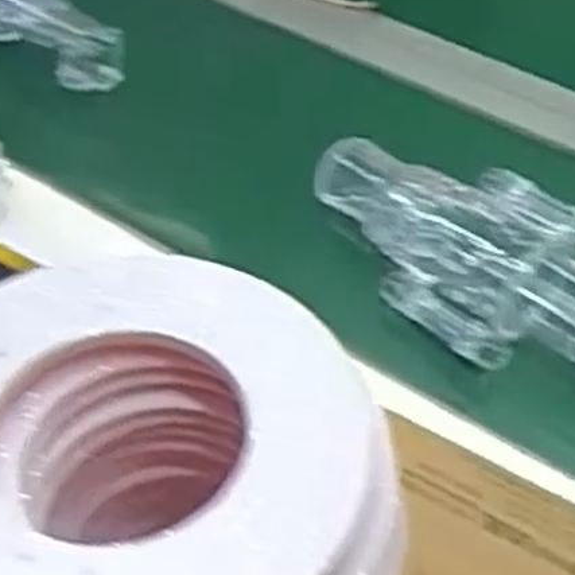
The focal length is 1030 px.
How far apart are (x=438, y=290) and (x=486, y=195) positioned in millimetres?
74

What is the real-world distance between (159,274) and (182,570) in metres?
0.150

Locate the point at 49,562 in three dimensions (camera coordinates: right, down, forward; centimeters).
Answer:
(-8.2, 9.5, 37.2)

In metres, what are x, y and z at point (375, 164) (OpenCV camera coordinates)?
(0.063, -0.089, 0.737)

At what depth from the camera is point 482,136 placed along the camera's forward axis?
0.881 metres

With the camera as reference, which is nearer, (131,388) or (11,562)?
(11,562)

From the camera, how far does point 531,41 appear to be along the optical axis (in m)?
1.310

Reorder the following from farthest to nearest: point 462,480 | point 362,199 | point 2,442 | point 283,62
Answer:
point 283,62 → point 362,199 → point 462,480 → point 2,442

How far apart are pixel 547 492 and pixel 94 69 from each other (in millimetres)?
508

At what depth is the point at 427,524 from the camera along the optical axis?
0.563m

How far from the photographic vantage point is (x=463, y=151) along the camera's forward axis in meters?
0.897

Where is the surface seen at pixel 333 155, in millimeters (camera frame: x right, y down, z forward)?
(34, -98, 754)

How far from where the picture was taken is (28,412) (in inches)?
17.65

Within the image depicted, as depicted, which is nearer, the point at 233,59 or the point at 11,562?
the point at 11,562

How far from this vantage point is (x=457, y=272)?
0.706 meters

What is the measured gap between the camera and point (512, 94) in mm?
886

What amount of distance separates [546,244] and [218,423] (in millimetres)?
288

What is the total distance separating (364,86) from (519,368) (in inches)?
14.26

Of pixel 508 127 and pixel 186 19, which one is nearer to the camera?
pixel 508 127

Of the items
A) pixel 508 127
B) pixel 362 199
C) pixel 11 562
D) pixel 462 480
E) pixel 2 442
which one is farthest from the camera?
pixel 508 127

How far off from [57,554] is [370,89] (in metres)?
0.640

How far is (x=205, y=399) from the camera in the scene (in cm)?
47.0

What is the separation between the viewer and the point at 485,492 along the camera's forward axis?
0.584m
